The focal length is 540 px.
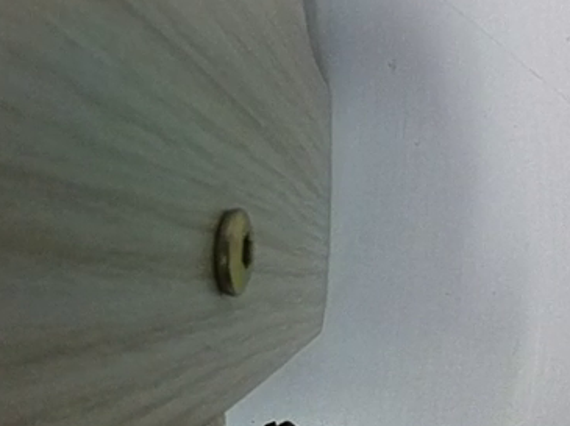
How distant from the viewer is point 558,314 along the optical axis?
15.7cm

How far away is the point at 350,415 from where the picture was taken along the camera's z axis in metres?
0.16

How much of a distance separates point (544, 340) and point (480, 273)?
0.03 metres

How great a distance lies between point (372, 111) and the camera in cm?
17.0

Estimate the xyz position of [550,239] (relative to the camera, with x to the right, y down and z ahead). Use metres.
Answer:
(0.086, 0.009, 0.160)

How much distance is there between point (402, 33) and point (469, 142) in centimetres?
4.2

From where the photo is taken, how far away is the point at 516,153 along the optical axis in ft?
0.54

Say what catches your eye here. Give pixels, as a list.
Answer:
- brass screw (235,252)

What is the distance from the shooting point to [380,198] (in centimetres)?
16.8

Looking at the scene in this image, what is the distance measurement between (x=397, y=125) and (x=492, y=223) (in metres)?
0.04

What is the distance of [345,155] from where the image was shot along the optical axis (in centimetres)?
17.0

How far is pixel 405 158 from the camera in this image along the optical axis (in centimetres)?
16.8

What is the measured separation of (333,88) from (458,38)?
0.153 ft

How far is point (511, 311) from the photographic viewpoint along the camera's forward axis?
0.523 feet

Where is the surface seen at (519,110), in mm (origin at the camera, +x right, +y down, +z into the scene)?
(78, -32, 164)
